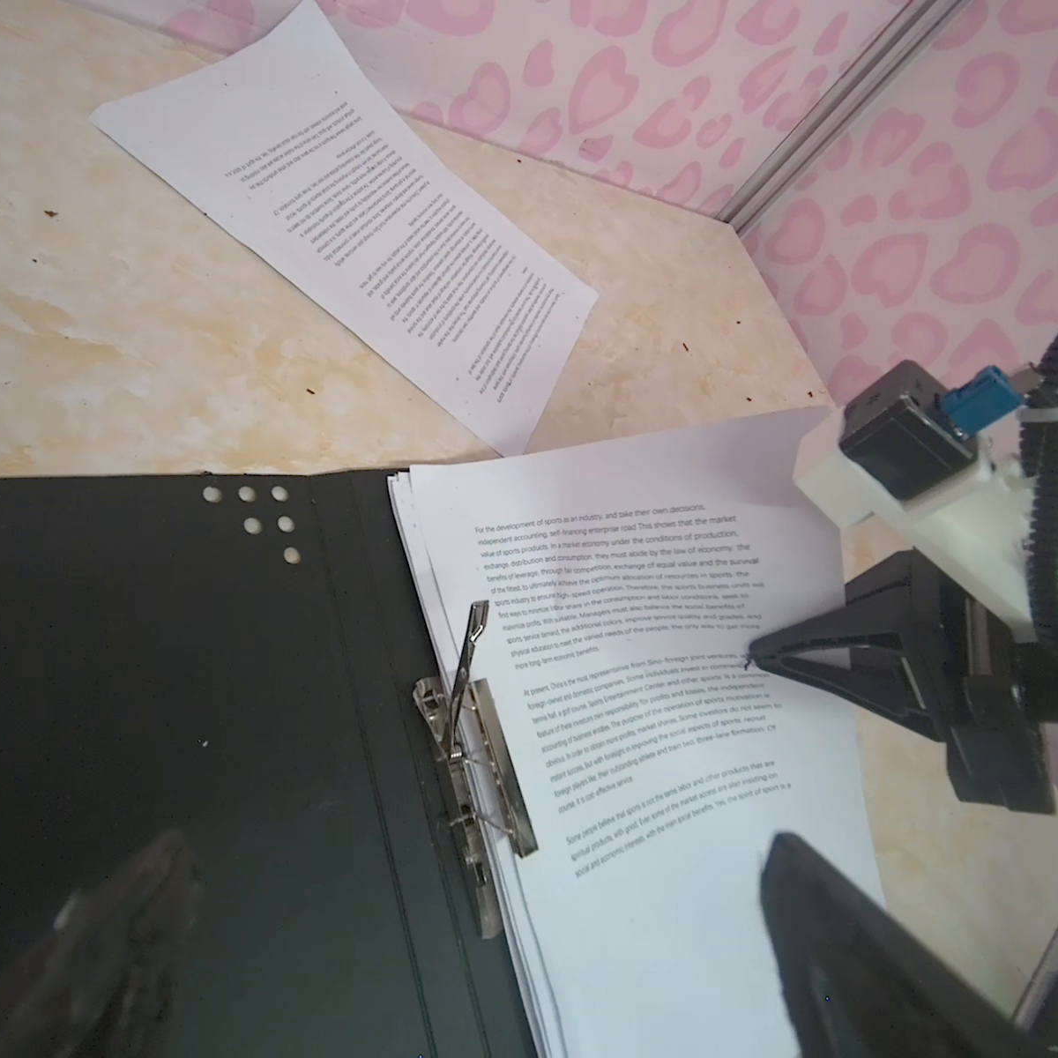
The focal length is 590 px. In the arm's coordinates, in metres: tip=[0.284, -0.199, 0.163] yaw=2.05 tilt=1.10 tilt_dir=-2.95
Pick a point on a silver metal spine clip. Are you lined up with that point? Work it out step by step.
Silver metal spine clip: pixel (469, 733)
Where the gripper would land if lowered straight down: (256, 902)
Gap right in the picture ≈ 0.076 m
Gap up in the picture ≈ 0.059 m
Picture right, in the arm's axes = (cos(yaw), sin(yaw)) = (cos(2.05), sin(2.05)) = (-0.461, 0.887)
Picture up, in the arm's axes = (-sin(yaw), cos(yaw)) = (-0.887, -0.461)
Move = gap right × picture right + gap up × picture up = 0.076 × (-0.461, 0.887) + 0.059 × (-0.887, -0.461) = (-0.087, 0.040) m
New position = tip + move = (0.284, -0.199) + (-0.087, 0.040) = (0.197, -0.159) m
Distance to move = √((-0.087)² + 0.040²) = 0.096 m
Lined up (within 0.02 m)? 0.096 ≥ 0.02, so no
